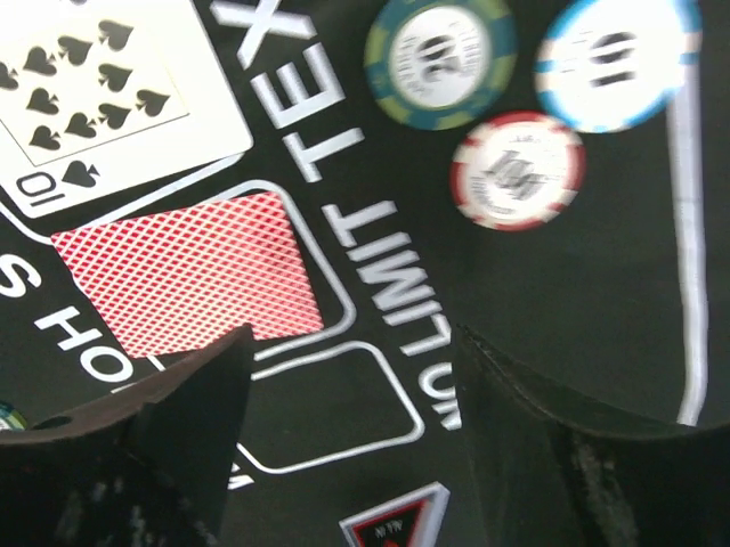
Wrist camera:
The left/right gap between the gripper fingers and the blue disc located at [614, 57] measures eight centimetres right.
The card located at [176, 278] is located seven centimetres from the end effector's fingertips.
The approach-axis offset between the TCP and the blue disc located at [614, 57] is five centimetres.
